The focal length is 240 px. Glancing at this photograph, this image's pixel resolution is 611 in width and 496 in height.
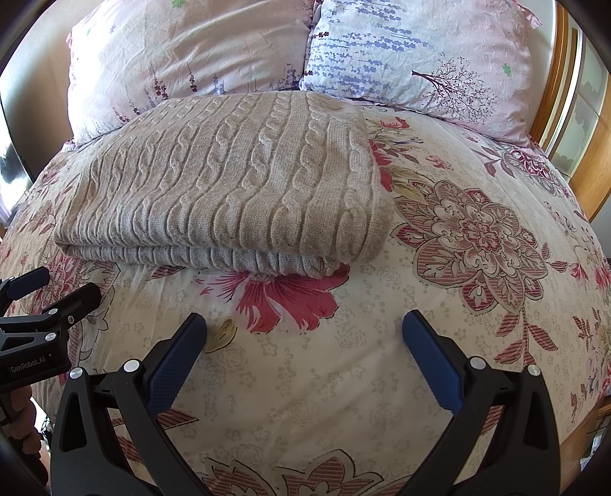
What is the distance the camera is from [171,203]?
109 millimetres

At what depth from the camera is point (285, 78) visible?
289mm

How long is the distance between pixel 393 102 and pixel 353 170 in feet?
0.836

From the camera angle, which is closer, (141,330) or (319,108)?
(141,330)

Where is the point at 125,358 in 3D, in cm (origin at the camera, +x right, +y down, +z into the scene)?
(-11.8, 7.0, 11.2)

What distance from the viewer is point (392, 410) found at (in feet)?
0.293

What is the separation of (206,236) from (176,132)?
96 millimetres

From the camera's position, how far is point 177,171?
124mm

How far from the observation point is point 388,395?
9.4cm

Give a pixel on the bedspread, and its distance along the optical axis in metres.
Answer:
(477, 248), 0.142 metres

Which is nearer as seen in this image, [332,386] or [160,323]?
[332,386]

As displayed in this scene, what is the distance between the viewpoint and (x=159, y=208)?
10.7 cm

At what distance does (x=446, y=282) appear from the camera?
0.128m

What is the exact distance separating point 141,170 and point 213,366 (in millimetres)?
134

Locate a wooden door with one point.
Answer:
[588,153]

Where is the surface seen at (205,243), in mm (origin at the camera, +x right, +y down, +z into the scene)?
(-49, -4, 110)

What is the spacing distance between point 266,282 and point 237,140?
89mm

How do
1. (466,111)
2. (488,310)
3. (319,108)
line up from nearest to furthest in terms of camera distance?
(488,310) → (319,108) → (466,111)

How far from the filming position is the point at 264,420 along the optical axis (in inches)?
3.55
